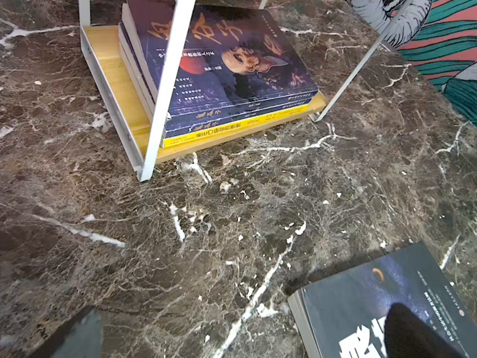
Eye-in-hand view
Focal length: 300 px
If the camera swivels sideways, in which direction, right or left, does the wolf book at (338, 305) get centred before it is lost?
right
For a person standing opposite the camera and facing it, which side of the yellow book at (237, 126) is the wolf book at (338, 305) on from their point of view, right or left?
left
